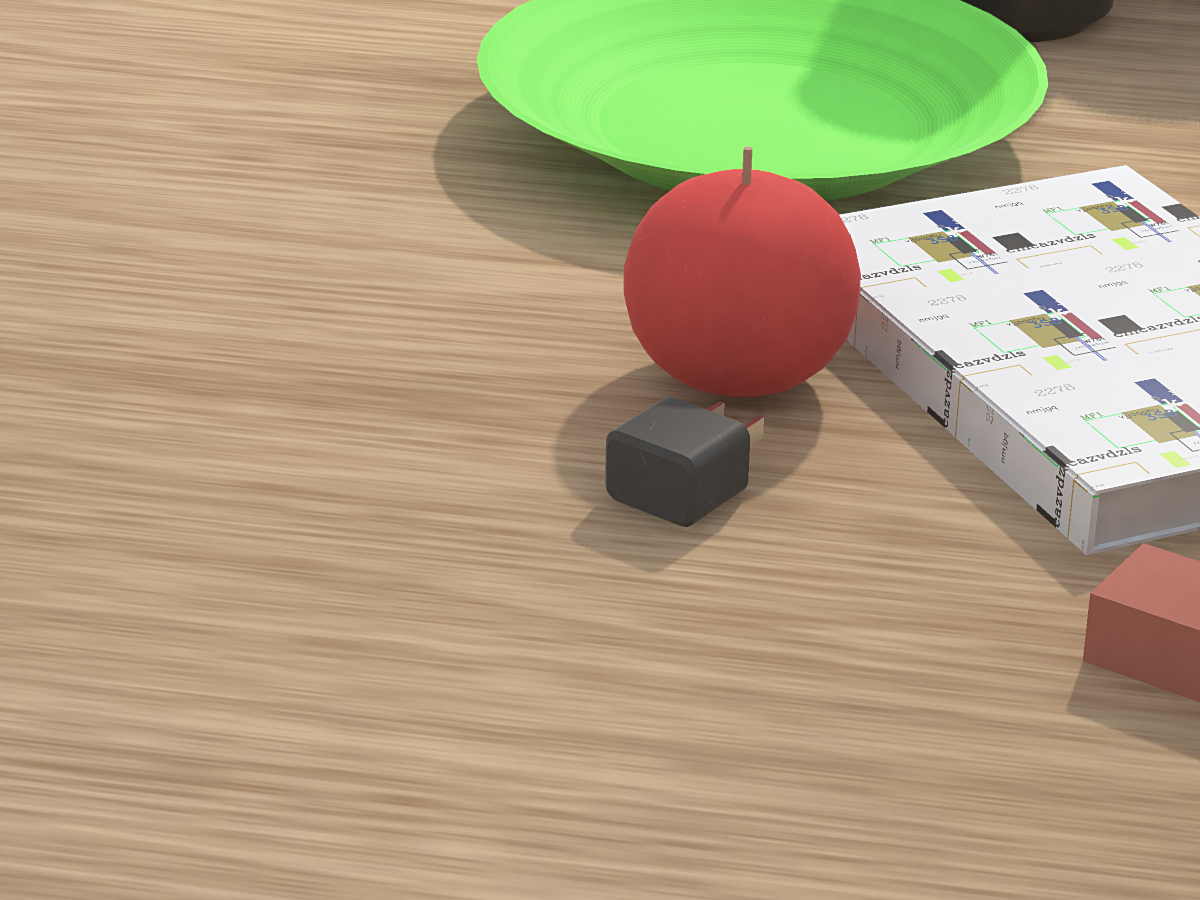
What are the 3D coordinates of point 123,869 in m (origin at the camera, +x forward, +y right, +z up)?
(0.689, -0.102, -0.090)

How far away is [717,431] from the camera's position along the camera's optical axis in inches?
32.42

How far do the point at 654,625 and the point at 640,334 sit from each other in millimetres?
117

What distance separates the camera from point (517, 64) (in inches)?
41.07

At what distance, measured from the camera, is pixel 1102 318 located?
0.890 m

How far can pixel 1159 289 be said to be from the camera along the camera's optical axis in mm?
907

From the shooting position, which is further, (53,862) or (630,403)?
(630,403)

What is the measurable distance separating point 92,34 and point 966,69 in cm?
30.1

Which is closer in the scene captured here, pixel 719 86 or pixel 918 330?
pixel 918 330

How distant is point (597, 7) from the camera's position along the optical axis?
108.8 cm

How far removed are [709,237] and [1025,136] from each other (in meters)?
0.230

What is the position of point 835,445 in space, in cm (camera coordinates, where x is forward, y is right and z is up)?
(86.1, 6.3, 0.1)

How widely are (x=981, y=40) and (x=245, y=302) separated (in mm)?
282

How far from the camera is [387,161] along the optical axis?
1.020 m

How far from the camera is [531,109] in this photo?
101.3 centimetres

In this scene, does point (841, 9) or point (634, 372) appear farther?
point (841, 9)

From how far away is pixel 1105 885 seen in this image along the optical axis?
691 mm
